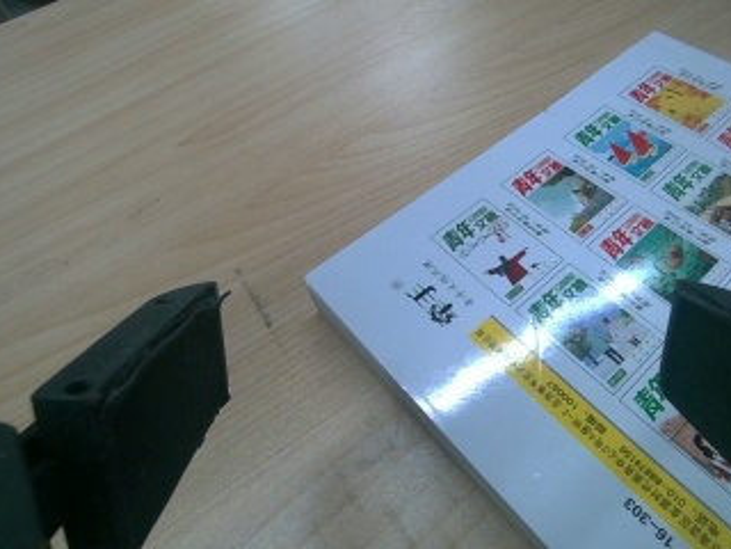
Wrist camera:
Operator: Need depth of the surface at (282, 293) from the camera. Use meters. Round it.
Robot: Roughly 0.18 m.
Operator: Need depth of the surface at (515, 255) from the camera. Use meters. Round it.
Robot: Roughly 0.15 m.
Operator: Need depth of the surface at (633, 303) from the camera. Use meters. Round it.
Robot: Roughly 0.14 m.
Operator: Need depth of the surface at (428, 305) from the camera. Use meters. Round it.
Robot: Roughly 0.15 m.
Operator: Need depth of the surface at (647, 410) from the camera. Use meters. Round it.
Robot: Roughly 0.12 m.
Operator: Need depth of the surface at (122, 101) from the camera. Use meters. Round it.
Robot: Roughly 0.25 m.
